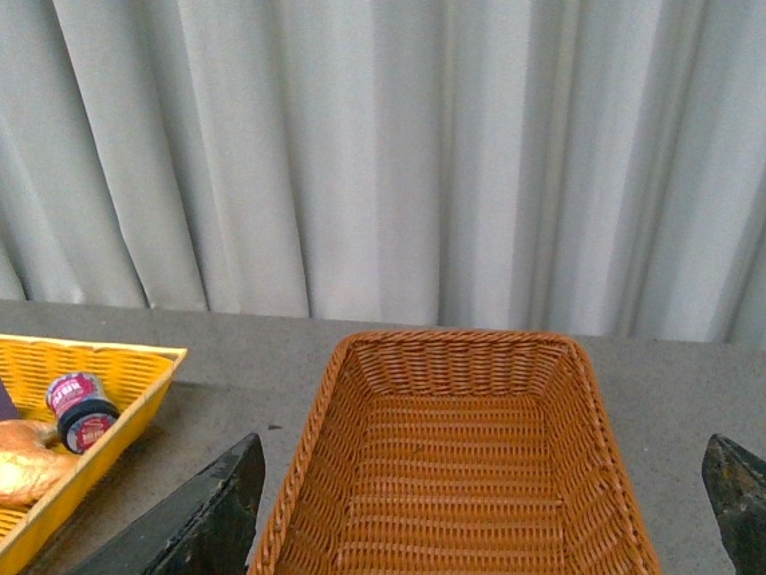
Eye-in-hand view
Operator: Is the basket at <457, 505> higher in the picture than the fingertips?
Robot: no
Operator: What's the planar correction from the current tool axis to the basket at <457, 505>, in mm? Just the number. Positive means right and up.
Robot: 14, -267
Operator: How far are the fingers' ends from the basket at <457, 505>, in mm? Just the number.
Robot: 347
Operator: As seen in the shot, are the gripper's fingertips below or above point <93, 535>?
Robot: above
